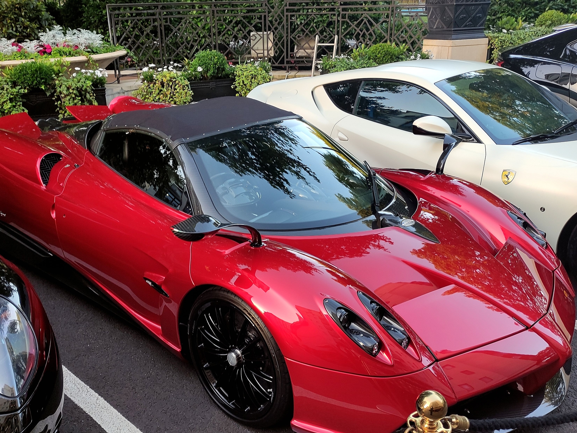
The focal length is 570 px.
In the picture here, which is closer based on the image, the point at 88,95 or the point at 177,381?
the point at 177,381

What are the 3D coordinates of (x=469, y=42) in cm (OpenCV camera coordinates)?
(322, -311, 1048)

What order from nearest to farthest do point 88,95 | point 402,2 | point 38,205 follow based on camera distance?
point 38,205 < point 88,95 < point 402,2

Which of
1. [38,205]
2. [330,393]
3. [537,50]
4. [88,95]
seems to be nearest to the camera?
[330,393]

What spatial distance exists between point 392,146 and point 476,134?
681 millimetres

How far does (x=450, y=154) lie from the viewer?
4374 millimetres

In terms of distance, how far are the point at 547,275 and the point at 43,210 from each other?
2.94 metres

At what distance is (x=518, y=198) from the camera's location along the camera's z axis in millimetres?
4025

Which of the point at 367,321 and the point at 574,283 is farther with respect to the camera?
the point at 574,283

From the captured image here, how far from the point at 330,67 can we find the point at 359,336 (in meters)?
8.19

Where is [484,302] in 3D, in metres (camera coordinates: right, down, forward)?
(0.85, 0.38, 2.50)

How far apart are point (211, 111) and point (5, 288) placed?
66.7 inches

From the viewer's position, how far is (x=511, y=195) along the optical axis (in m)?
4.06

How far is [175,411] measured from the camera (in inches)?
109

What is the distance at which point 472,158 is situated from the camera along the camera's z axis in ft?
13.9

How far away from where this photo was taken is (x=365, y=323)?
89.0 inches

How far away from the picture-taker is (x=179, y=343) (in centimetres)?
283

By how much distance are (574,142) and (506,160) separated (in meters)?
0.53

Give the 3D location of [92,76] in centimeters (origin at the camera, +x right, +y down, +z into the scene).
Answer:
(-267, -190, 771)

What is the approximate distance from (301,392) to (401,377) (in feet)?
1.34

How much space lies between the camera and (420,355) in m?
2.20

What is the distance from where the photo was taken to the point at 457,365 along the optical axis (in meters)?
2.20

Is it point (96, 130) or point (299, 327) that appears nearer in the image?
point (299, 327)
